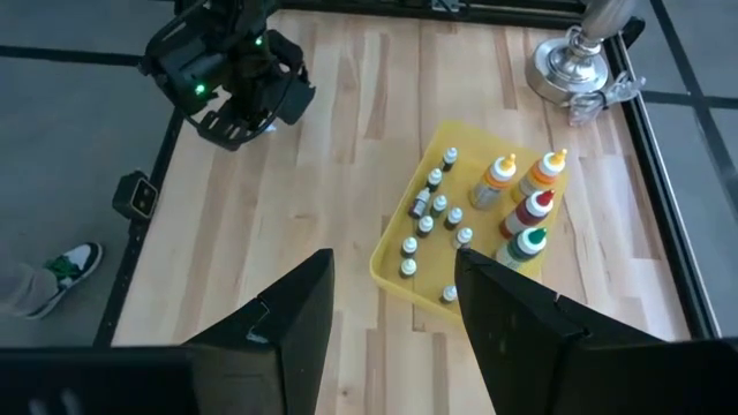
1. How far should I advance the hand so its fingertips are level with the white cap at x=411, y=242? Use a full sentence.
Measured along the approach axis, the fingertips are short of the white cap at x=411, y=242 by 33.3cm.
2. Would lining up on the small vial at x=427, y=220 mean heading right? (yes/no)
Yes
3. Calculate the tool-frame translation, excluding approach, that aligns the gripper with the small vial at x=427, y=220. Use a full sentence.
To center the small vial at x=427, y=220 on the tool axis, the gripper moves 6.8cm to the right and 13.6cm down.
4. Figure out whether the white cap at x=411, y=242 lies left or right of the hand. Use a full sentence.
Relative to the end effector, the white cap at x=411, y=242 falls on the right.
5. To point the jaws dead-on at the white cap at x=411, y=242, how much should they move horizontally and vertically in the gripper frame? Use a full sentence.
To line the gripper up with the white cap at x=411, y=242 in its own frame, it should move 4.5cm to the right and 15.7cm down.
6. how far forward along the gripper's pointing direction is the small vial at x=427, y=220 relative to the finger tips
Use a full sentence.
The small vial at x=427, y=220 lies ahead of the gripper tips, along the gripper axis, by 35.4cm.
